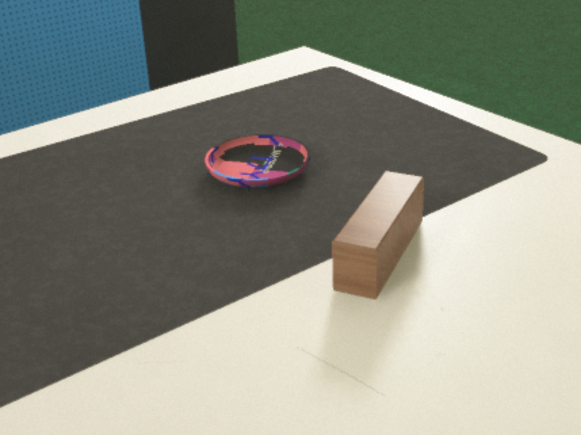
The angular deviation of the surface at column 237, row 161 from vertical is 89 deg.
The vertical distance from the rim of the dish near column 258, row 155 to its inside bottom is 0.8 cm.
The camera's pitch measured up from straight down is 60 deg.
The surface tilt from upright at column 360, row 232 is 90 deg.
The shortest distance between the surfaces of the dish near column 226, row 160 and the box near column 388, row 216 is 5.8 cm.
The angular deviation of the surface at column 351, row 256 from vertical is 0 deg.
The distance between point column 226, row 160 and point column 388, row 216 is 14.3 cm.
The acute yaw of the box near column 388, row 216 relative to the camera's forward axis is 26 deg.
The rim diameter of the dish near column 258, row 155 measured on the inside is 5.7 cm.
